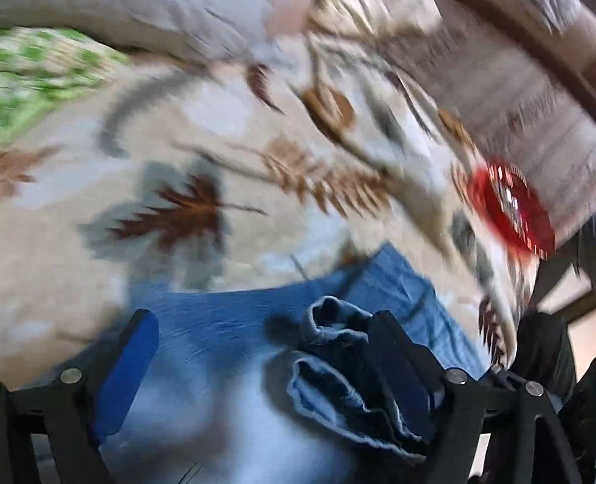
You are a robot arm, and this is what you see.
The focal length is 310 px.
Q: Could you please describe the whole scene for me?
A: A black gripper with blue pads reaches over a piece of blue denim that lies partly bunched up on a patterned cloth. A shiny red object sits near the right edge of the cloth. Other fabrics, including a green-and-white one, are visible toward the top.
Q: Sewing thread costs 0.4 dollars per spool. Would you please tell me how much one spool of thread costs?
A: 0.4 dollars
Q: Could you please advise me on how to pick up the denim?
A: Pinch a raised fold of the denim between the fingers and lift it slowly so the cloth underneath isn't dragged along.
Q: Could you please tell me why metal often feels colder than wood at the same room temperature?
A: Metal conducts heat away from your skin faster than wood does.
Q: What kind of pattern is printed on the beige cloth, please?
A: Leaves in brown and grey
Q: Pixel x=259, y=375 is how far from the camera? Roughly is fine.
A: 0.16m.
